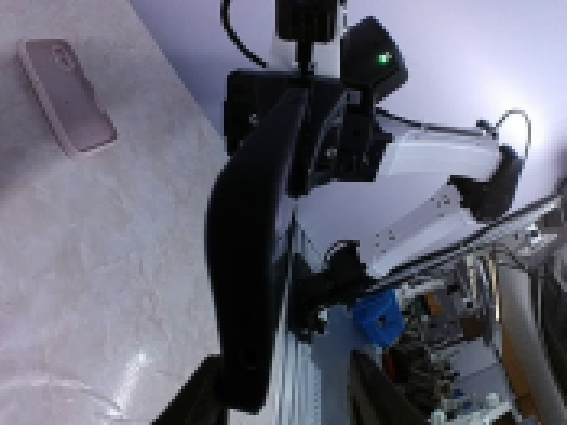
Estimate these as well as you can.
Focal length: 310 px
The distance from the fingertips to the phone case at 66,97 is 32.3 cm.
